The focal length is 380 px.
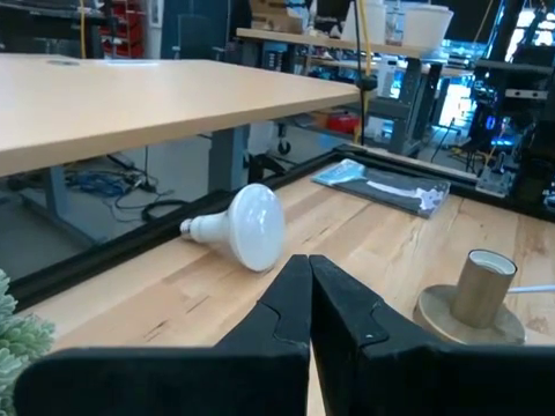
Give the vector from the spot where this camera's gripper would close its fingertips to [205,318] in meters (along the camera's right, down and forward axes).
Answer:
(-0.078, 0.083, 0.239)

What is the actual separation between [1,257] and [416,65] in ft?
7.674

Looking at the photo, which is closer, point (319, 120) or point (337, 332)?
point (337, 332)

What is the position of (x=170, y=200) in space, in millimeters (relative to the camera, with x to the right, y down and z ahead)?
(-686, -48, 2403)

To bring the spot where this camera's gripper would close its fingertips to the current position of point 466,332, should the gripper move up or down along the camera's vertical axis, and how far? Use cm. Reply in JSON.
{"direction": "down", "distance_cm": 9.2}

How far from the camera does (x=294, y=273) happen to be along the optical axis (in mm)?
92

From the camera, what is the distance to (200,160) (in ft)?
10.408

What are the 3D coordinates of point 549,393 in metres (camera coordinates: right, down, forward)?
(0.027, 0.018, 0.036)

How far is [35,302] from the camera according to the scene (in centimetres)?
34.1

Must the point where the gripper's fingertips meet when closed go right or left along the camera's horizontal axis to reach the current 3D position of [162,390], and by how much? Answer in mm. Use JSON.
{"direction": "left", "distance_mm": 21}

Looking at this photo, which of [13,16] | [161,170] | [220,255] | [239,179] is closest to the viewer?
[220,255]

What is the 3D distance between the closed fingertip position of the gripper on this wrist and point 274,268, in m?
0.328

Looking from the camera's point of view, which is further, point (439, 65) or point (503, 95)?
point (439, 65)

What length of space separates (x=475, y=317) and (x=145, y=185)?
2503mm

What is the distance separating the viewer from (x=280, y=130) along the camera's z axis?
3.508 metres

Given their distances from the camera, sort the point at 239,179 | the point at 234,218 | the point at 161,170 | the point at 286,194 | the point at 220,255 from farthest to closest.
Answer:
the point at 161,170, the point at 239,179, the point at 286,194, the point at 220,255, the point at 234,218

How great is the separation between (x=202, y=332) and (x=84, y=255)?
16.1 centimetres

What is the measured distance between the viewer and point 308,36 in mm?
2323

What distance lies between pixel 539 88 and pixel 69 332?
627 millimetres

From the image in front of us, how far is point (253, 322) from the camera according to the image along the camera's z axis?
0.217 ft

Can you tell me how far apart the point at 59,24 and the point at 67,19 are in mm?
69

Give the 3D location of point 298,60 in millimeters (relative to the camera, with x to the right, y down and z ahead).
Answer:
(201, -1385, 3522)

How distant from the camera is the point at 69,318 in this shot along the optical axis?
0.330 meters

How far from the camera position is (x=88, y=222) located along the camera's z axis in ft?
6.670

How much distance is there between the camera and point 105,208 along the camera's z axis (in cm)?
221.5

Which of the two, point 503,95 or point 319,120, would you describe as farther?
point 319,120

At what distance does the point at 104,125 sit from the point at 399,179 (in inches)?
20.84
